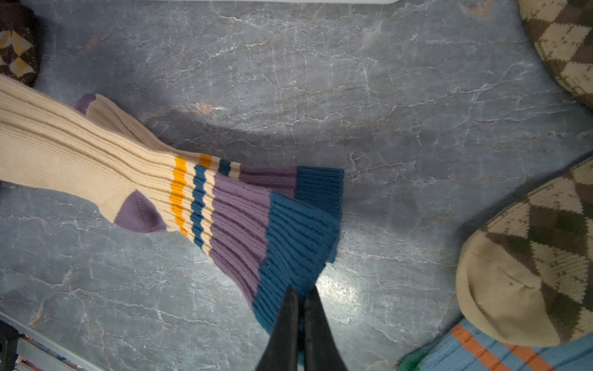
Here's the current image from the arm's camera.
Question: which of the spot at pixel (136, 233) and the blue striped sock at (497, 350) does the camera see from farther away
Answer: the spot at pixel (136, 233)

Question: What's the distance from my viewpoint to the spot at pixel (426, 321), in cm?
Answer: 16.4 centimeters

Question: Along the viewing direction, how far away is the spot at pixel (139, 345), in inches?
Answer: 8.9 inches

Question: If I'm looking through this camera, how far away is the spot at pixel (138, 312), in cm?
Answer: 22.7 centimeters

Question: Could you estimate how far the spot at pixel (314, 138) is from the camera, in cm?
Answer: 18.1 centimeters

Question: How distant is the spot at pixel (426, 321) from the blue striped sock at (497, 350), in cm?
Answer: 4.5 centimeters

